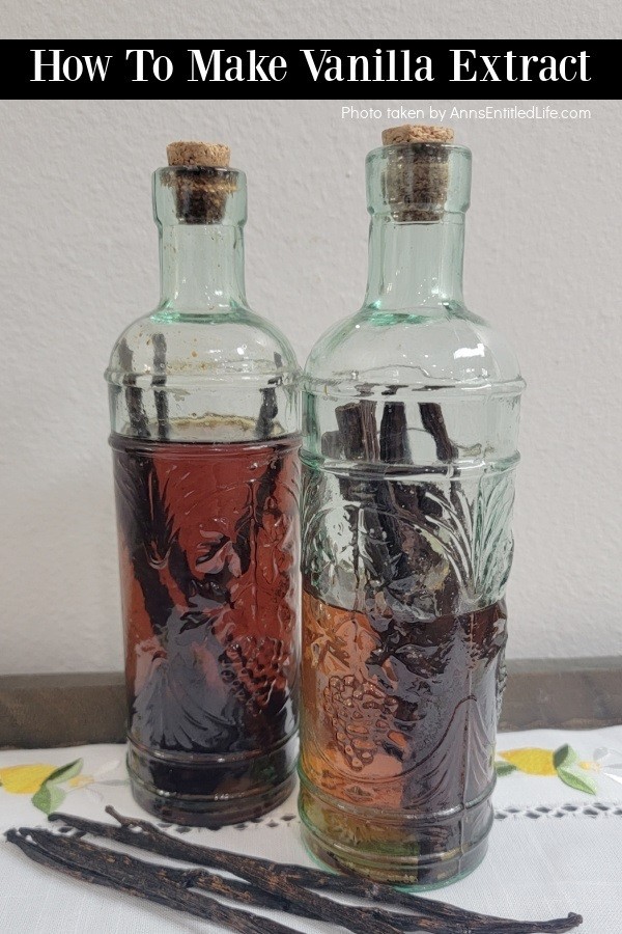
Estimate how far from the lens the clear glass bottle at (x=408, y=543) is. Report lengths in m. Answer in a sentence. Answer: From the lens, the clear glass bottle at (x=408, y=543) is about 0.394 m away.
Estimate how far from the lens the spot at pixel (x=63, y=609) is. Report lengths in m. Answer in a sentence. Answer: From the lens, the spot at pixel (x=63, y=609) is about 0.532 m away.
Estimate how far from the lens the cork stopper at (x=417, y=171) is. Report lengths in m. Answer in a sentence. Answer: From the lens, the cork stopper at (x=417, y=171) is about 0.380 m away.
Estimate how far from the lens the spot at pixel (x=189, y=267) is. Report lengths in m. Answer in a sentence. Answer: From the lens, the spot at pixel (x=189, y=267) is about 0.428 m away.
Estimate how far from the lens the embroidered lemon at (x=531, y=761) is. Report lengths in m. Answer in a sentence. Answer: From the lens, the embroidered lemon at (x=531, y=761) is about 0.491 m away.
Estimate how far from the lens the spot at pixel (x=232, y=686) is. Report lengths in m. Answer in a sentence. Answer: From the lens, the spot at pixel (x=232, y=686) is about 0.439 m away.
